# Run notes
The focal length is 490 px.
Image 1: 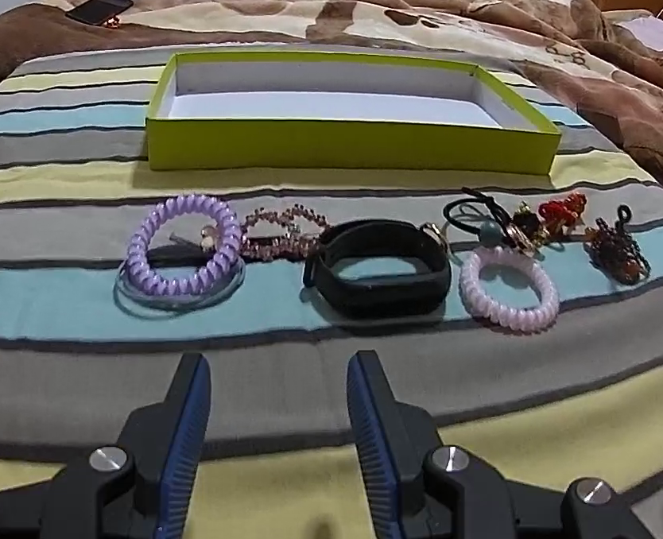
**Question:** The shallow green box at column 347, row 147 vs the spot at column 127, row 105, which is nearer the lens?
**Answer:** The shallow green box at column 347, row 147.

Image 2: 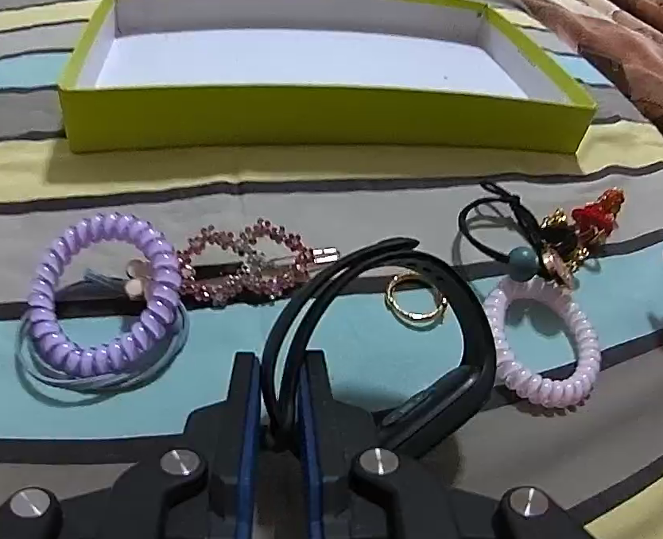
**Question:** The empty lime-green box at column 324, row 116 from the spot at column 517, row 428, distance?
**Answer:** About 151 mm.

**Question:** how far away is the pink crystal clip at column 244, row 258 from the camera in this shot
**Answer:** About 168 mm.

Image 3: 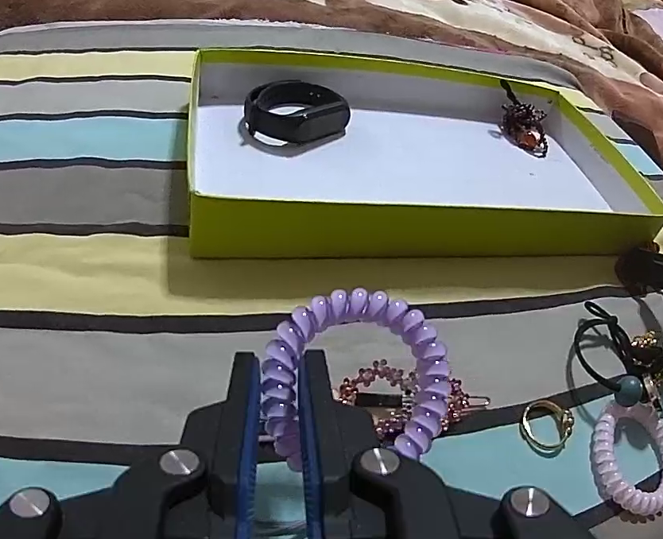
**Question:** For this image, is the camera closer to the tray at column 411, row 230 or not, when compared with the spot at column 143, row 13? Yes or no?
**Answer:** Yes.

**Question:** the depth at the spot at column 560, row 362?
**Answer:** About 199 mm.

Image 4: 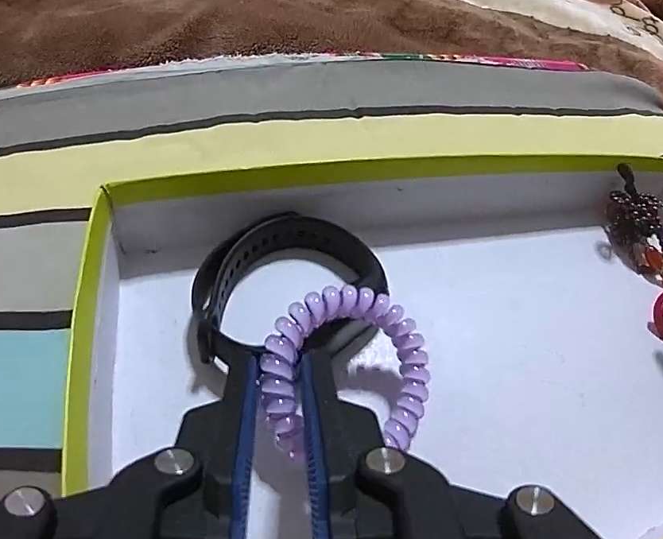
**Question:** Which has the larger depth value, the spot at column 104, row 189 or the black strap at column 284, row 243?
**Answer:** The black strap at column 284, row 243.

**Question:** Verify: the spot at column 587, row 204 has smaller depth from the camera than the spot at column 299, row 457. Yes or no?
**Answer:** No.

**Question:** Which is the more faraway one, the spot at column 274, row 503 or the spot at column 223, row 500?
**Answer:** The spot at column 274, row 503.

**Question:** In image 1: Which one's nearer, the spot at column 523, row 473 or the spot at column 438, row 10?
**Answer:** The spot at column 523, row 473.

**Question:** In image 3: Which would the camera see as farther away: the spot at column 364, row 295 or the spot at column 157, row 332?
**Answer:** The spot at column 157, row 332.

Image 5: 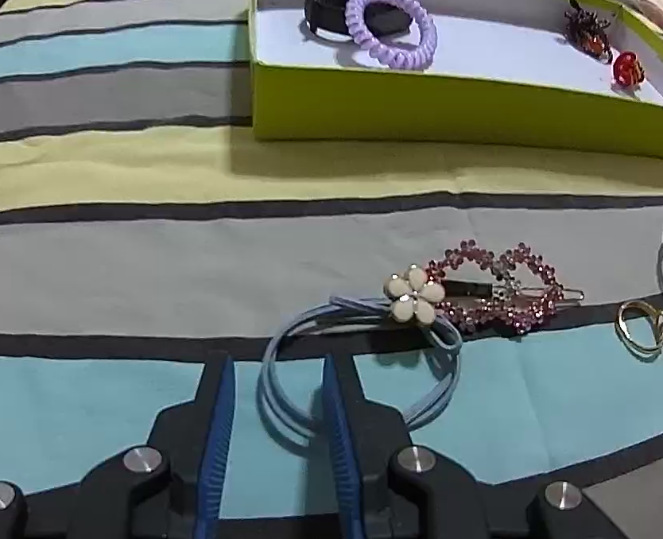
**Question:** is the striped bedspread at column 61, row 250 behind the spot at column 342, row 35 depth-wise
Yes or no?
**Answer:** No.

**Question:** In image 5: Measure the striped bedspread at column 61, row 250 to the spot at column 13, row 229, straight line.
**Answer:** About 24 mm.

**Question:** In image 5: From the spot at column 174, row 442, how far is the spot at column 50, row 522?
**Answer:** About 28 mm.

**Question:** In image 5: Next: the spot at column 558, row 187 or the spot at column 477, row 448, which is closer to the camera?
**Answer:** The spot at column 477, row 448.

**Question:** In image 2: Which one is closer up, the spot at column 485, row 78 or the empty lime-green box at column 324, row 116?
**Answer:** The empty lime-green box at column 324, row 116.

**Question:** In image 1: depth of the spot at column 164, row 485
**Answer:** About 73 mm.

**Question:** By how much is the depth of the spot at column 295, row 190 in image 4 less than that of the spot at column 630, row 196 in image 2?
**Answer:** 75 mm.

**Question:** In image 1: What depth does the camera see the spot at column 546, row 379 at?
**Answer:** About 182 mm.

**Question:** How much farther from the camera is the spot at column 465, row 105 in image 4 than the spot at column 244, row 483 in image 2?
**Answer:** 185 mm.

